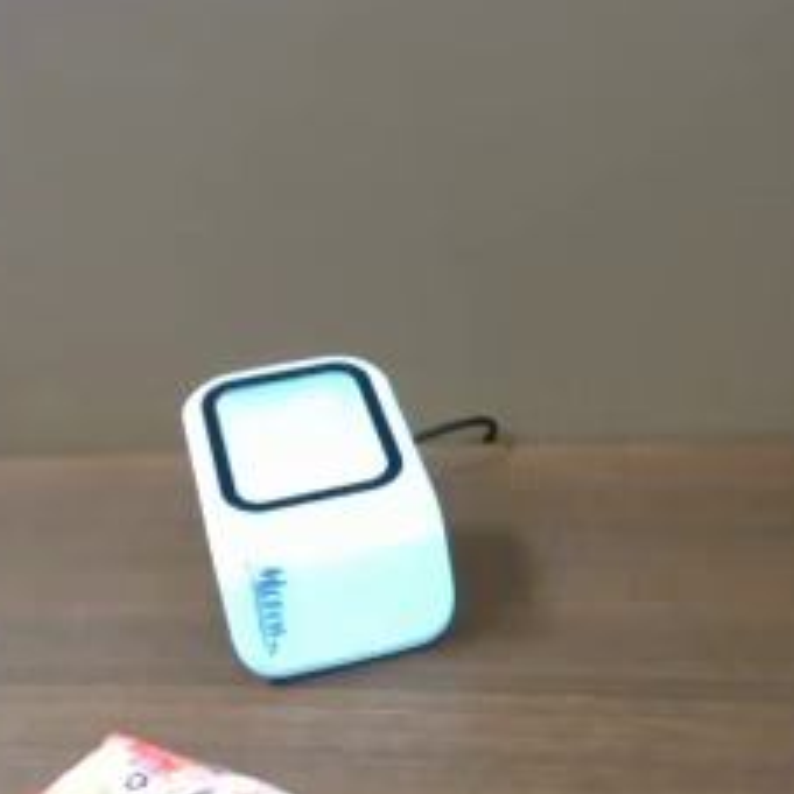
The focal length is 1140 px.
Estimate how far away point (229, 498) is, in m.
0.437
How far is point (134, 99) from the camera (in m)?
0.567
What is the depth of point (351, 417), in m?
0.469
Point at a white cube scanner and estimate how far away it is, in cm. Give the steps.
Pixel: (320, 508)
Opposite edges: (207, 537), (433, 488)
Apparent size = sqrt((433 - 207)^2 + (537 - 488)^2) = 231 px
Real size ≈ 8.7 cm
Depth = focal length * real size / apparent size = 1140 * 8.7 / 231 = 42.9 cm
